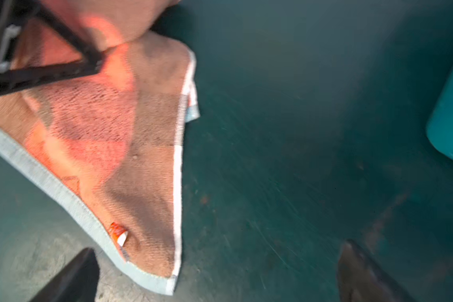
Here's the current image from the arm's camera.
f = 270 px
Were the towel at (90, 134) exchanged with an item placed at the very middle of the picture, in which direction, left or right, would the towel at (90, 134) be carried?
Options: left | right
right
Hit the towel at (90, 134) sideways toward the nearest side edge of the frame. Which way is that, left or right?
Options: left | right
left
